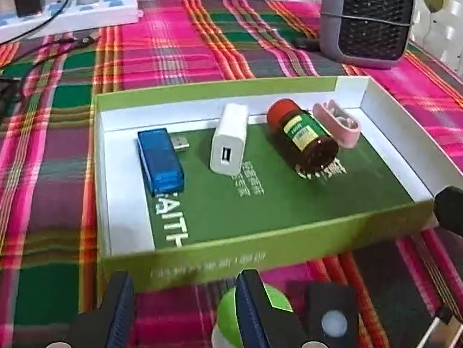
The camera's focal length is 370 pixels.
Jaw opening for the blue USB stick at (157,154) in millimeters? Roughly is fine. About 24 mm.
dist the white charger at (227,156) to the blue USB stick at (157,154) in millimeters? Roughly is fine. About 45 mm.
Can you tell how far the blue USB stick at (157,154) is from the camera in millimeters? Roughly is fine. About 238 mm.
